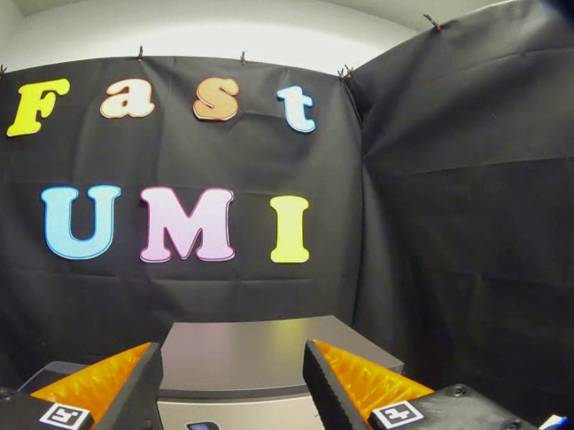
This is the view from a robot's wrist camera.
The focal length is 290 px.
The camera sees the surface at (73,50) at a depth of 93.2 centimetres.
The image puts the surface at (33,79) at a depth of 83.3 centimetres.
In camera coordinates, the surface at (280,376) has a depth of 35.7 centimetres.
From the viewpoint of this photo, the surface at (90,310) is 84.3 centimetres away.
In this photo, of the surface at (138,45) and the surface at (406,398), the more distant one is the surface at (138,45).
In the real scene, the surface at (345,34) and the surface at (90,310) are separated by 207.6 centimetres, point to point.
